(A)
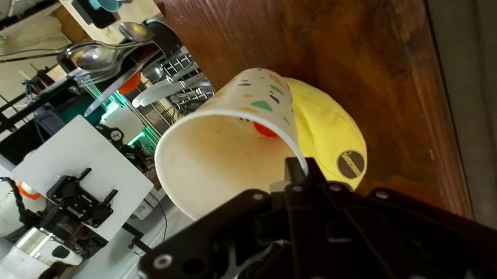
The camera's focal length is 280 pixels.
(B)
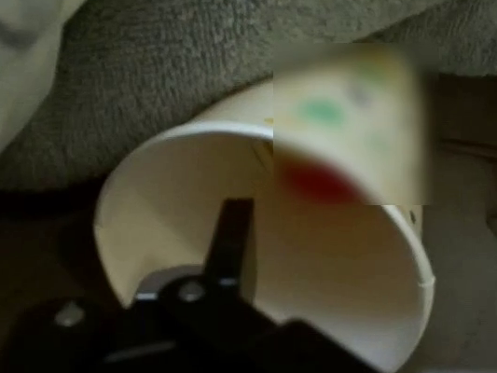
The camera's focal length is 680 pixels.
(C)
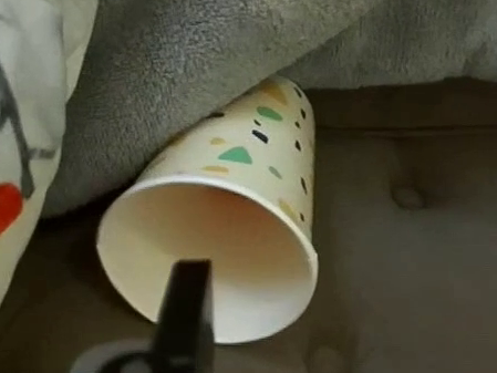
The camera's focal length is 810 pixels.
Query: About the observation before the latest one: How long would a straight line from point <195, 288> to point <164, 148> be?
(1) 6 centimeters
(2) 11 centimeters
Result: 1
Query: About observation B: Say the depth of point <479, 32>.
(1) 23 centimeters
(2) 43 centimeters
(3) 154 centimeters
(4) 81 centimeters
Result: 1
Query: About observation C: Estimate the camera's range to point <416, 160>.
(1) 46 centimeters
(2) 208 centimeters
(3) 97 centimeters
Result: 1
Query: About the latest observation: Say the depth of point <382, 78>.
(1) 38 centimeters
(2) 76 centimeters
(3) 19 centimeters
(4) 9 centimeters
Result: 1
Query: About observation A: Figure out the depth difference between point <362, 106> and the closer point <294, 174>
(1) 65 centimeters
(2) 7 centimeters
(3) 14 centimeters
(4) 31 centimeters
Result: 3
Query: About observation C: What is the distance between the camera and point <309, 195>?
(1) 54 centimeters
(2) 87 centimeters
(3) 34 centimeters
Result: 3
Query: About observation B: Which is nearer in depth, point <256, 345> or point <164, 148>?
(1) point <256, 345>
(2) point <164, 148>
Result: 1
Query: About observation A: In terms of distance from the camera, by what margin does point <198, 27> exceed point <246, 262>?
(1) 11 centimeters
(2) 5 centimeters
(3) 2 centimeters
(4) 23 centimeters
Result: 4
